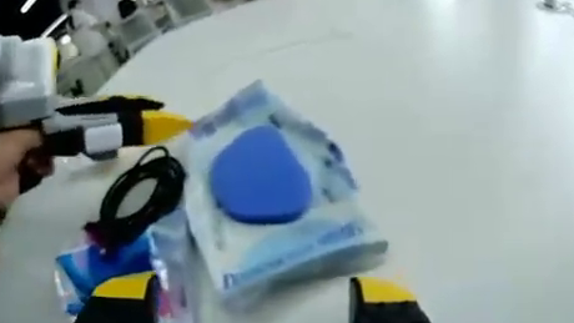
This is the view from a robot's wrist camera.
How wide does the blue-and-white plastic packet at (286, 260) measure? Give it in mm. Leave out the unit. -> 129
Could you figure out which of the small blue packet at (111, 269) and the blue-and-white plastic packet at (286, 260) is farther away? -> small blue packet
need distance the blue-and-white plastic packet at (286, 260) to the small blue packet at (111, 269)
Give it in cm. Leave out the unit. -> 14.3
